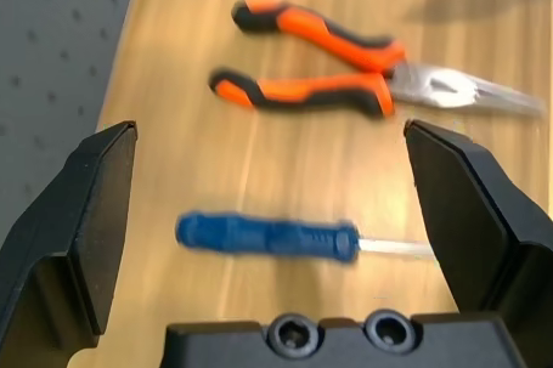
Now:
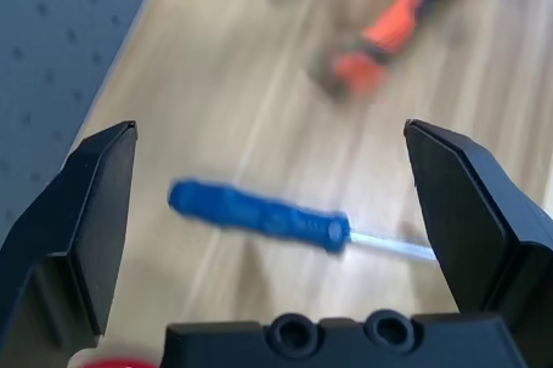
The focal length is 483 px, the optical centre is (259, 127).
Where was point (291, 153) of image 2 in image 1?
[286, 172]
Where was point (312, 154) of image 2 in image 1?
[307, 169]
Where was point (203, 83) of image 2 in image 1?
[189, 117]
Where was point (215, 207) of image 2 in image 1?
[222, 240]
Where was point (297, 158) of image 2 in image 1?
[293, 175]
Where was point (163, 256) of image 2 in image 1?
[183, 296]
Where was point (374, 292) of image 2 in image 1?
[392, 295]
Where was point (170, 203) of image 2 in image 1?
[178, 239]
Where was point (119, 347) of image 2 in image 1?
out of view
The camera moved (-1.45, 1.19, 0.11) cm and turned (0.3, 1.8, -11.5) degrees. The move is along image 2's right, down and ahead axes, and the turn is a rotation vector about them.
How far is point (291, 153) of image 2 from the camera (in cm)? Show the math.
In image 1: (286, 172)
Lens distortion: small
Without the rotation = (286, 172) rotated by (-0.3, -1.8, 11.5) degrees = (261, 177)
Shift in x = 261 - 291 = -30 px
Pixels from centre = 261 - 259 = 2 px
Depth = (focal length × move right - pixels from centre × move ahead) / shift = (483 × (-1.45) - 2 × 0.11) / (-30) = (-700.35 - 0.22) / (-30) = -700.57 / (-30) = 23.4 cm
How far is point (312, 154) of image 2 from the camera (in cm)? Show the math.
In image 1: (307, 169)
Lens distortion: small
Without the rotation = (307, 169) rotated by (-0.3, -1.8, 11.5) degrees = (282, 179)
Shift in x = 282 - 312 = -30 px
Pixels from centre = 282 - 259 = 23 px
Depth = (focal length × move right - pixels from centre × move ahead) / shift = (483 × (-1.45) - 23 × 0.11) / (-30) = (-700.35 - 2.53) / (-30) = -702.88 / (-30) = 23.4 cm
